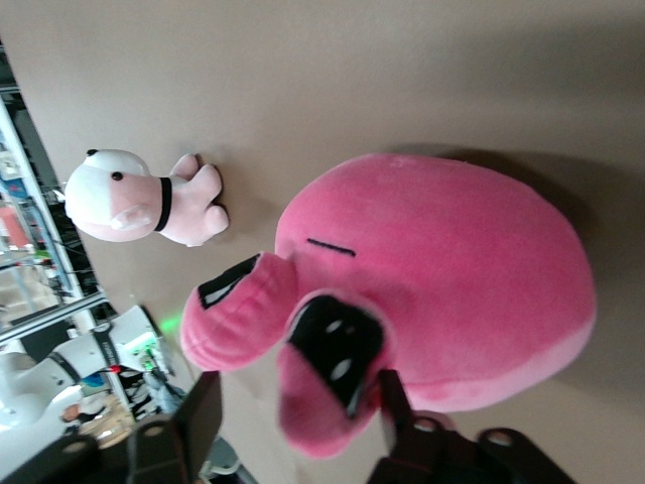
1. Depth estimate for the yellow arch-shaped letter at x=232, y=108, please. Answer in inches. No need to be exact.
yellow arch-shaped letter not found
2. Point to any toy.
x=433, y=292
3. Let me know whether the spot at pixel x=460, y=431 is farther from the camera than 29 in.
nope
